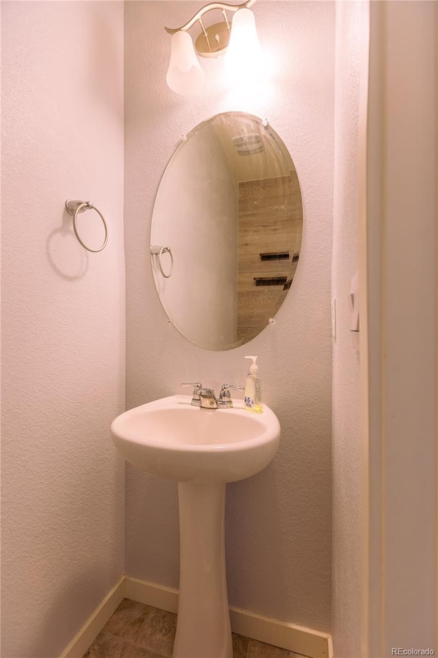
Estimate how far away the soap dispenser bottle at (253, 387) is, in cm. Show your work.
Edge pixels: (253, 356), (253, 412)
Physical size ~ 18.7 cm
Apparent size = 412 - 356 = 56 px
Focal length ~ 330 px
Distance = focal length * physical size / apparent size = 330 * 18.7 / 56 = 110.2 cm
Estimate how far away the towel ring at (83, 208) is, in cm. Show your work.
Edge pixels: (76, 199), (96, 253)
Physical size ~ 18.4 cm
Apparent size = sqrt((96 - 76)**2 + (253 - 199)**2) = 58 px
Distance = focal length * physical size / apparent size = 330 * 18.4 / 58 = 104.7 cm
